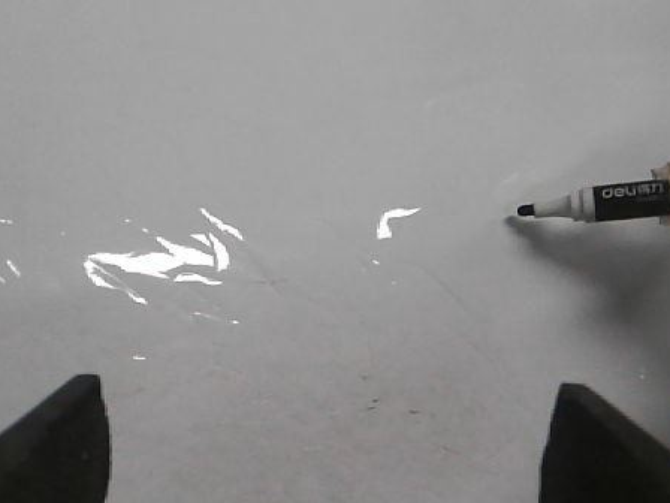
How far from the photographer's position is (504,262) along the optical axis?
0.308 m

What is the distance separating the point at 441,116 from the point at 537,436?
0.469ft

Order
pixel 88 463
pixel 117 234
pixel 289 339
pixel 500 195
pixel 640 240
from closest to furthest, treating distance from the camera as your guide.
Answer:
pixel 88 463, pixel 117 234, pixel 289 339, pixel 500 195, pixel 640 240

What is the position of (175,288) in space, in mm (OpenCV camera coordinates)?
(-53, 12, 248)

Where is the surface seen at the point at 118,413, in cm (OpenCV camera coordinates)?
(-7.0, 5.3, 24.3)

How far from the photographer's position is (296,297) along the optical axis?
0.267 metres

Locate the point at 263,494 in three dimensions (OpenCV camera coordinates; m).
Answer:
(-0.025, 0.086, 0.267)

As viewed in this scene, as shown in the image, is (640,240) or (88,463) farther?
(640,240)

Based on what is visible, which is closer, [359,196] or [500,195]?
[359,196]

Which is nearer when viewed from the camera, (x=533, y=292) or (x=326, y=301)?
(x=326, y=301)

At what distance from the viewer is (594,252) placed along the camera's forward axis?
329 millimetres

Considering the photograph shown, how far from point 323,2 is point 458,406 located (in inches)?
6.54

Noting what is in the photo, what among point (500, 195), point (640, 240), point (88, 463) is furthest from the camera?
point (640, 240)

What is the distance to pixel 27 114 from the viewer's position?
224mm

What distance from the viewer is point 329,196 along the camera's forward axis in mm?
270

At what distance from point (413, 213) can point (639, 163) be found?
0.402 ft

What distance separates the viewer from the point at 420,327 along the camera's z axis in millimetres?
291

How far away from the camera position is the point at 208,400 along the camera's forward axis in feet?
0.839

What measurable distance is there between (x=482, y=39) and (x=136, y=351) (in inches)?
7.07

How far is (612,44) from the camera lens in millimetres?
327

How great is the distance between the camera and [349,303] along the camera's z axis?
27.6cm

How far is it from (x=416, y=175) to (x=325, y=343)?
0.242 ft

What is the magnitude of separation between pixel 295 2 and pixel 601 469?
206mm
